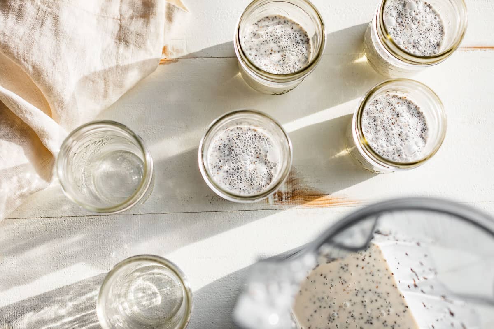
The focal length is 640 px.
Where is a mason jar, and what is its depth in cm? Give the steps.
Position in the image: (425, 108)
Edges: (353, 158), (437, 96)
Span in pixels = sqrt((437 - 353)^2 + (158 - 96)^2) = 104 px
Real span ≈ 8.3 cm
Distance from the camera = focal length * real span / span in pixels = 640 * 8.3 / 104 = 51.1 cm
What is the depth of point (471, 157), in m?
0.537
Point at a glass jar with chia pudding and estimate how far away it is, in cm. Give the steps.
Position in the image: (397, 126)
Edges: (355, 158), (437, 96)
Span in pixels = sqrt((437 - 355)^2 + (158 - 96)^2) = 103 px
Real span ≈ 8.3 cm
Distance from the camera = focal length * real span / span in pixels = 640 * 8.3 / 103 = 51.6 cm
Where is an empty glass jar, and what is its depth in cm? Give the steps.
Position in the image: (104, 167)
Edges: (61, 146), (150, 190)
Span in pixels = sqrt((150 - 61)^2 + (190 - 146)^2) = 99 px
Real span ≈ 7.8 cm
Distance from the camera = focal length * real span / span in pixels = 640 * 7.8 / 99 = 50.4 cm
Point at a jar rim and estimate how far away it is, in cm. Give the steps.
Position in the image: (140, 188)
Edges: (66, 137), (145, 193)
Span in pixels = sqrt((145 - 66)^2 + (193 - 137)^2) = 97 px
Real span ≈ 7.2 cm
Distance from the camera = focal length * real span / span in pixels = 640 * 7.2 / 97 = 47.5 cm
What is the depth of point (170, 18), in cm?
52.1
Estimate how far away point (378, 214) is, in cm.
40.9
